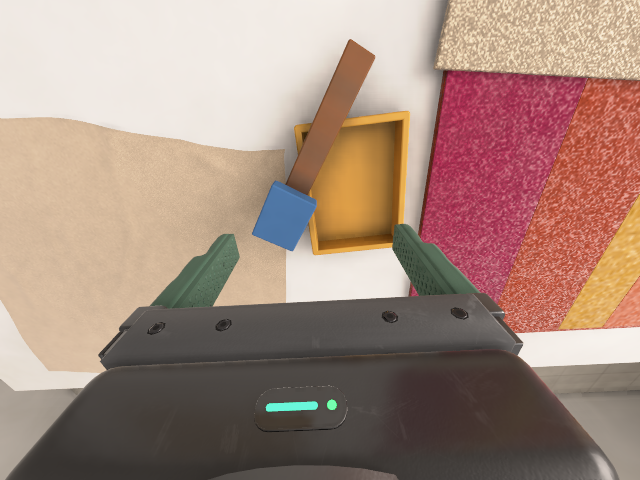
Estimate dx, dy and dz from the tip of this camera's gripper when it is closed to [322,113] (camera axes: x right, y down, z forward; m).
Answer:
(0.006, -0.125, 0.061)

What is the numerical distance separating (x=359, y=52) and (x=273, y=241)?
200mm

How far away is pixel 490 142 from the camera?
0.271 m

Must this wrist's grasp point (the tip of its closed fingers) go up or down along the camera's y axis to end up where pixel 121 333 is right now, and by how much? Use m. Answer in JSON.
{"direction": "down", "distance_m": 0.033}

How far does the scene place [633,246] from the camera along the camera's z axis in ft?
1.114

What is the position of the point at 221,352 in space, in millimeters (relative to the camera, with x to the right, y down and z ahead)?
(-26, 30, 62)

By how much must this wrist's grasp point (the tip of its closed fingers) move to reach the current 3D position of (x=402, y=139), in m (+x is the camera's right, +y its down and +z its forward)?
(0.093, -0.109, 0.084)

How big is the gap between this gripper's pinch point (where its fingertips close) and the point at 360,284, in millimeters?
241

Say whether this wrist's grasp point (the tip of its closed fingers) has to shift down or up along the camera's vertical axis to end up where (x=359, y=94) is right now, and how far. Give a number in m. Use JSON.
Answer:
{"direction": "up", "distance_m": 0.164}

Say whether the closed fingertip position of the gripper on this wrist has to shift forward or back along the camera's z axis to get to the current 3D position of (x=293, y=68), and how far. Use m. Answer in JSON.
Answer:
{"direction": "forward", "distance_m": 0.081}

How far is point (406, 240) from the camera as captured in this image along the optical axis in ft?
0.449

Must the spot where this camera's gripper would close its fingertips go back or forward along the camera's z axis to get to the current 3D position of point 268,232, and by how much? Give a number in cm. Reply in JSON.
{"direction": "forward", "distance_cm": 9.7}

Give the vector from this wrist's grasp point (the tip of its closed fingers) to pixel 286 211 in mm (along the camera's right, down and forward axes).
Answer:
(-33, -32, 85)

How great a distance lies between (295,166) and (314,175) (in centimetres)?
2.3

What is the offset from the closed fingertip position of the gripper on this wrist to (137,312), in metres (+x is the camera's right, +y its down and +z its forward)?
(-0.068, 0.028, -0.074)

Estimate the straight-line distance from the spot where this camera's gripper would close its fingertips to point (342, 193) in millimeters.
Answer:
157

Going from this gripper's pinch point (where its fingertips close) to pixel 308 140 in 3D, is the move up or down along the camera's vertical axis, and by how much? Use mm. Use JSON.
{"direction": "up", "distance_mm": 103}

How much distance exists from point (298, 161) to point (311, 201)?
0.146ft

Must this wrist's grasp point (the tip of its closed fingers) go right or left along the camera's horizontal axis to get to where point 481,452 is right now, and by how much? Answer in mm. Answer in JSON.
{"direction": "right", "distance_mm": 32}

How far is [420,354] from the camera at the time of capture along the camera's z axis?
58 millimetres
